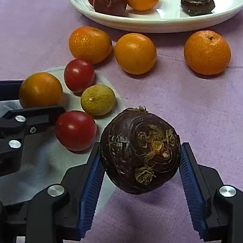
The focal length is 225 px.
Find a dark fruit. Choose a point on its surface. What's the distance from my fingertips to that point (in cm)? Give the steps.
Where the fingertips would meet: at (144, 153), depth ≈ 12.9 cm
Dark fruit: at (140, 150), depth ≈ 10.1 cm
Ahead = object depth - fingertip depth = 10.1 - 12.9 = -2.8 cm
Right of the fingertips ≈ -0.2 cm
Down from the fingertips ≈ -1.0 cm
Straight-line distance = sqrt(ahead^2 + right^2 + down^2) = sqrt((-2.8)^2 + (-0.2)^2 + (-1.0)^2) = 3.0 cm
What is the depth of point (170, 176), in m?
0.11
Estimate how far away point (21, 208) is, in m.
0.07
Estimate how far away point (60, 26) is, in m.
0.28
